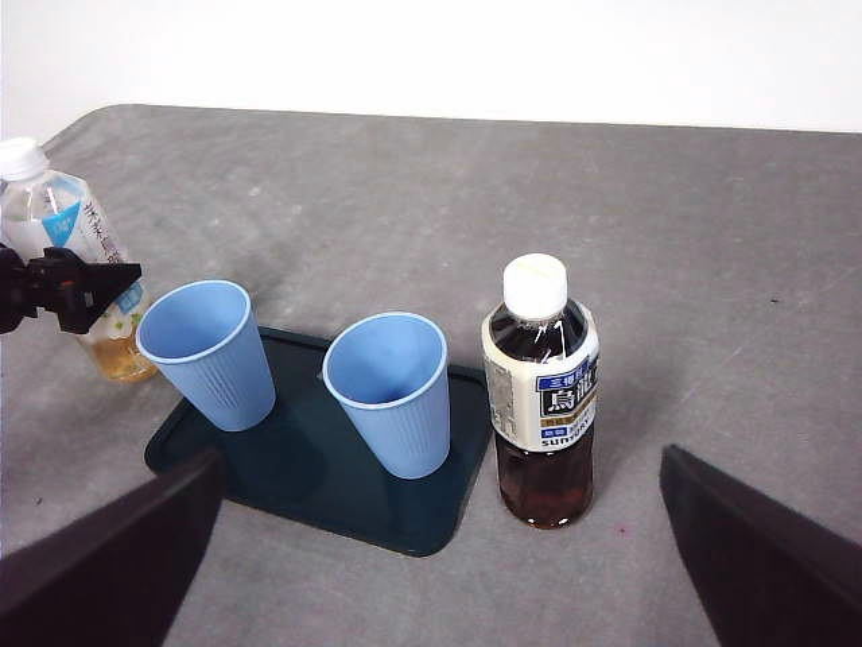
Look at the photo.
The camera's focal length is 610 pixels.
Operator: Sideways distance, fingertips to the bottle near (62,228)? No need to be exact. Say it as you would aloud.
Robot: Twenty-eight centimetres to the left.
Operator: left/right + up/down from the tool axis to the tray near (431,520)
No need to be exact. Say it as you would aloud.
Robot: One centimetre to the left / twenty-one centimetres down.
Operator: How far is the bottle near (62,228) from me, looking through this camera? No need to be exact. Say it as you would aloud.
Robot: Forty-five centimetres.
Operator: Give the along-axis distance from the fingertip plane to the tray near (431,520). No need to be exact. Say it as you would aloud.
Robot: Twenty-four centimetres.
